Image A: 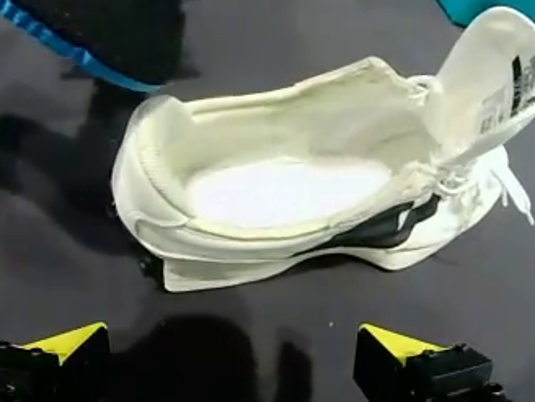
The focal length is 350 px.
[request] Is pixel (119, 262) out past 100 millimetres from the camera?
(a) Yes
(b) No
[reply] a
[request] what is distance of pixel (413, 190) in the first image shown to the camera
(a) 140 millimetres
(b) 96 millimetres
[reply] a
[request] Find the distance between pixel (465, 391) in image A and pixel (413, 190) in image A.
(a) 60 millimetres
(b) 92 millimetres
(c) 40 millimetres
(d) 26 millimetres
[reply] b
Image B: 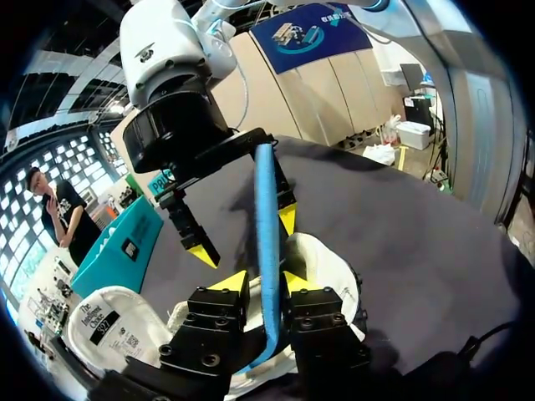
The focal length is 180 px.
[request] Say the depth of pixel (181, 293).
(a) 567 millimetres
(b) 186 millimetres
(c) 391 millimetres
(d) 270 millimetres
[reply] d
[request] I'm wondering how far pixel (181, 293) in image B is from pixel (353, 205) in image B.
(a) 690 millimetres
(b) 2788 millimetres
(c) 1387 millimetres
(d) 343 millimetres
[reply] d
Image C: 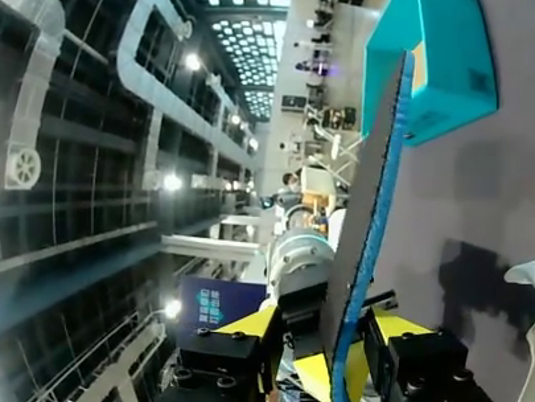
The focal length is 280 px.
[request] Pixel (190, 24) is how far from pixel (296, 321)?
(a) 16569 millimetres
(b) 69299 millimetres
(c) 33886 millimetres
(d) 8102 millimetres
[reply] d
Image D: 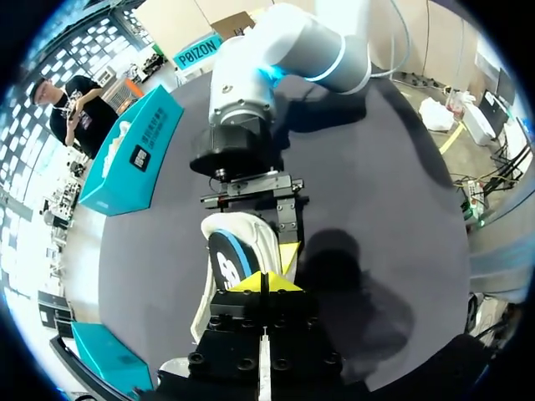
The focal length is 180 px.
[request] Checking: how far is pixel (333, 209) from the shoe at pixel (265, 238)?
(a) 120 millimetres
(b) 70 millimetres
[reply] a
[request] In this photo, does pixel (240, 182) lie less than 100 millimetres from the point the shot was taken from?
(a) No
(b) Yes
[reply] a
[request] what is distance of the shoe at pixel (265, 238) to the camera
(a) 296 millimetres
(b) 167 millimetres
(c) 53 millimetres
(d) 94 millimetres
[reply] b
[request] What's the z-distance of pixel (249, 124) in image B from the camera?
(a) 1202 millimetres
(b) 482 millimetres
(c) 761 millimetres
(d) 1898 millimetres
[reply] d
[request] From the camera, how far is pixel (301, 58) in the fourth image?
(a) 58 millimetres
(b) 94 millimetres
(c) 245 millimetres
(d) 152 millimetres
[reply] d
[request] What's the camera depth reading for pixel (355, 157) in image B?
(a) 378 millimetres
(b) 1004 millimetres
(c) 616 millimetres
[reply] a
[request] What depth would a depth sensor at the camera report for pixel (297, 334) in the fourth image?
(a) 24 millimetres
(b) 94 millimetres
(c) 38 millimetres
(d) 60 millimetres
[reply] d
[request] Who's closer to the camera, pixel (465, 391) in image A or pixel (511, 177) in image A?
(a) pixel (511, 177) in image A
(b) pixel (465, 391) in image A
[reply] b
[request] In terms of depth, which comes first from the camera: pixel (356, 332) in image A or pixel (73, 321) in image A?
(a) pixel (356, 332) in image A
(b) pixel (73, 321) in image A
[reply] b
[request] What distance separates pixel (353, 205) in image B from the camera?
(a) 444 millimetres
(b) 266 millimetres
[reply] b
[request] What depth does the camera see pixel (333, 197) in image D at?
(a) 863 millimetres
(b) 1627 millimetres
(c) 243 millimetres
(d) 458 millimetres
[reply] c
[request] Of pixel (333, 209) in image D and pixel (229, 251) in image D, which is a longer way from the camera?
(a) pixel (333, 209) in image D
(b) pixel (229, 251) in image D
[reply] a
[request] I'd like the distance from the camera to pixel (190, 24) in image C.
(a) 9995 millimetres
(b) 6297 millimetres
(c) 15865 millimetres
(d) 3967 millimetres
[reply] b
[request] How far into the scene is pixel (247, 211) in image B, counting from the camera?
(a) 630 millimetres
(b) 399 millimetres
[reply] b
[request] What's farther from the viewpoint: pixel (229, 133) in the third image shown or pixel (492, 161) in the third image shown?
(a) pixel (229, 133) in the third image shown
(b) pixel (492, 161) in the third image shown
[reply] a
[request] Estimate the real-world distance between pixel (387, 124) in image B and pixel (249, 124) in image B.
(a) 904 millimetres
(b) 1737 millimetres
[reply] b
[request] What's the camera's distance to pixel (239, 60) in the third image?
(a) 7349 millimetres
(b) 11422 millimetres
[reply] a
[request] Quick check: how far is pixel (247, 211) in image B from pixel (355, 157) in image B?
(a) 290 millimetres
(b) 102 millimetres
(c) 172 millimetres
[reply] a
